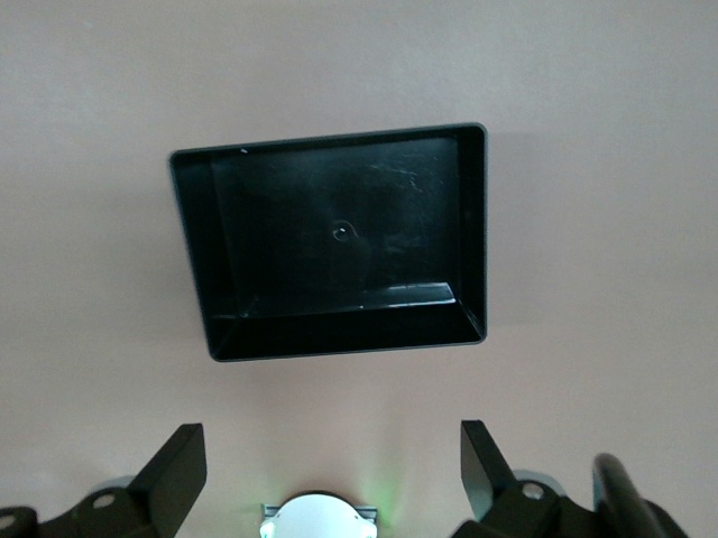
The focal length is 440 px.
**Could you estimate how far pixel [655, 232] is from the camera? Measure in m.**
Around 0.542 metres.

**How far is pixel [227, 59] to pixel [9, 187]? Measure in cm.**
approx 32.5 centimetres

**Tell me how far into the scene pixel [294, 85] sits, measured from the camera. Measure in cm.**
I'd say 49.9 centimetres.

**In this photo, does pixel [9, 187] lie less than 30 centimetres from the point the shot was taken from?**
no

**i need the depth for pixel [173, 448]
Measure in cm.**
About 13.0 centimetres from the camera.

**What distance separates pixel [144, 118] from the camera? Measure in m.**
It's about 0.514 metres away.

